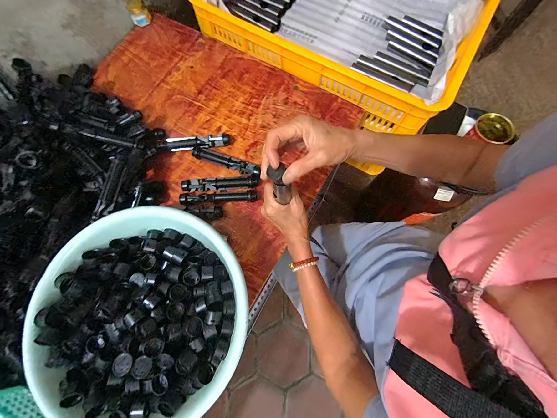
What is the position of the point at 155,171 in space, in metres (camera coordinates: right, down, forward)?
(-0.252, -0.077, 0.480)

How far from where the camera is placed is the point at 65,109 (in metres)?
0.427

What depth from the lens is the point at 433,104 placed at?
0.432 meters

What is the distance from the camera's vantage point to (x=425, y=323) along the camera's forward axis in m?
0.237

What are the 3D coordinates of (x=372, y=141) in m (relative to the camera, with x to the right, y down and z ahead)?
(0.120, -0.087, 0.301)

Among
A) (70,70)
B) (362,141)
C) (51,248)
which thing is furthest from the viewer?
(70,70)

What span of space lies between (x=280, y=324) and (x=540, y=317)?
958mm

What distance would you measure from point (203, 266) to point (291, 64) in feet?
1.528

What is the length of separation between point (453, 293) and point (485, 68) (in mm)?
1676

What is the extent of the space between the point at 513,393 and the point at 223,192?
0.422 m

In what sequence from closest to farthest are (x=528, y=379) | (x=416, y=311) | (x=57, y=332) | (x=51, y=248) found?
1. (x=528, y=379)
2. (x=416, y=311)
3. (x=57, y=332)
4. (x=51, y=248)

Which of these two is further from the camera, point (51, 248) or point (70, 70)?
point (70, 70)

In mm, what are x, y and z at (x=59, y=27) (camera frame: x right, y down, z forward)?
(-460, -381, 493)

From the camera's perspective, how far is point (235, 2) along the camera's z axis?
0.591 meters

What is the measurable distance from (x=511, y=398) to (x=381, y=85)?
18.49 inches

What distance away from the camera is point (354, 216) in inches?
33.31

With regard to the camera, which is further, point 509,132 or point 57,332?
point 509,132

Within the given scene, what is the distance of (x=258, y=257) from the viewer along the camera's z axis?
43.7 centimetres

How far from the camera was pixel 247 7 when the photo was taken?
1.960 ft

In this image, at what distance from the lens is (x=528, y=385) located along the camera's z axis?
139 mm

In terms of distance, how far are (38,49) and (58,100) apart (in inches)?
6.46

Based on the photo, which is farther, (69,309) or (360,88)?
(360,88)

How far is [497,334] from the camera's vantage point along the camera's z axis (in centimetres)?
16.4
